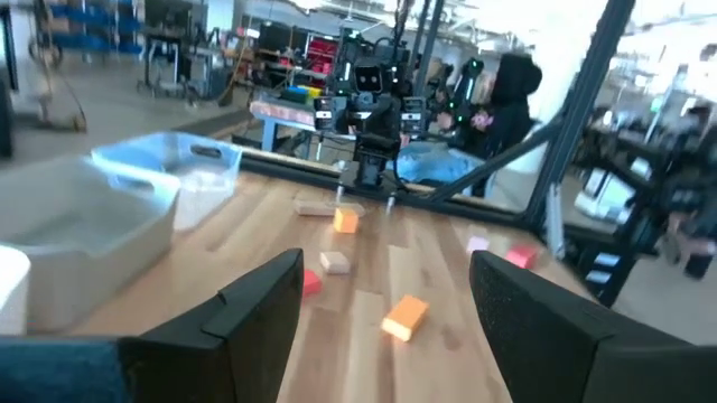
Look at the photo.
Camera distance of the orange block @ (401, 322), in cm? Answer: The orange block @ (401, 322) sits about 37.1 cm away.
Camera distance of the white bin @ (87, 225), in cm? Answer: The white bin @ (87, 225) sits about 42.9 cm away.
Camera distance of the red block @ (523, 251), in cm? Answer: The red block @ (523, 251) sits about 58.0 cm away.
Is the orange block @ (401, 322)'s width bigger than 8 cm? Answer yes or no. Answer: no
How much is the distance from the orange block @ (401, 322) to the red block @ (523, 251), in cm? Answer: Somewhere around 30.6 cm.
